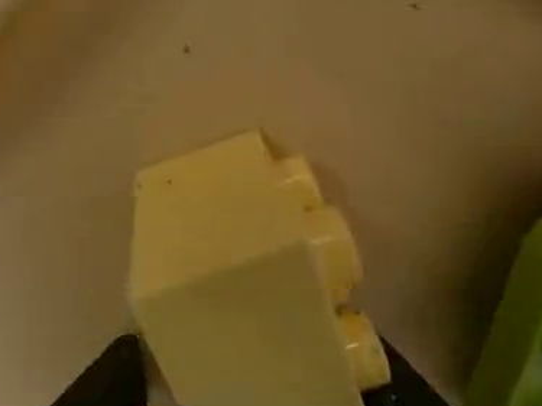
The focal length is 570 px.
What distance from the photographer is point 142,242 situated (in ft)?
0.224

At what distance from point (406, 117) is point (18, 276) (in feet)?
0.214

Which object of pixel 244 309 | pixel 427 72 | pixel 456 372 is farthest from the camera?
pixel 456 372

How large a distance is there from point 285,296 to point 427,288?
4.9cm

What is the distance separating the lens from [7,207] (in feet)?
0.268

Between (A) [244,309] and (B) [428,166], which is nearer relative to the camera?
(A) [244,309]

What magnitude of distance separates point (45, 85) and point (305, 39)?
0.121 feet

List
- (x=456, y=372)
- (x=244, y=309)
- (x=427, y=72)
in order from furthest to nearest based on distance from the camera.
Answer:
1. (x=456, y=372)
2. (x=427, y=72)
3. (x=244, y=309)

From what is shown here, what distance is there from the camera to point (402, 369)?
0.079 meters

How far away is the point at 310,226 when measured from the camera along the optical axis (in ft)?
0.225

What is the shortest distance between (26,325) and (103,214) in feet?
0.078

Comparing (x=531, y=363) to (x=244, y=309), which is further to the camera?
(x=531, y=363)

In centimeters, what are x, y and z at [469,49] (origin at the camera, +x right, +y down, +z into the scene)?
(3.0, -2.3, 8.5)

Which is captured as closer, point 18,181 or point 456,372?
point 18,181

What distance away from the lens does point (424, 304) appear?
105 millimetres

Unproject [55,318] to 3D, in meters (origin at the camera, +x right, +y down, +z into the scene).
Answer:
(-0.035, 0.019, 0.092)

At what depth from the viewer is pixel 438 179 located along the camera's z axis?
0.094 meters

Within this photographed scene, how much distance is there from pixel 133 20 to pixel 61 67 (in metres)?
0.012

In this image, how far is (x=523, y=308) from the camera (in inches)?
3.63

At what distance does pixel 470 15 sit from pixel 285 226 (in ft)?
0.148

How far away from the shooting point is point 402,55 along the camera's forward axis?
83 millimetres

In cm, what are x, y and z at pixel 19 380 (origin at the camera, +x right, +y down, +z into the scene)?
(-4.3, 3.0, 9.6)

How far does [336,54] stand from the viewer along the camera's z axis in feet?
0.266
